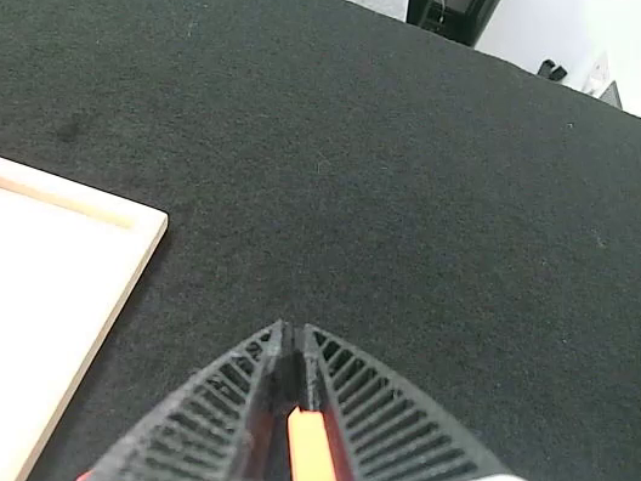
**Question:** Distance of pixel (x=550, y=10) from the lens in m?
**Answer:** 1.040 meters

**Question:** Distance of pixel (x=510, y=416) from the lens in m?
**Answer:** 0.217 meters

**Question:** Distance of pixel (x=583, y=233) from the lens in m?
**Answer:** 0.292 meters

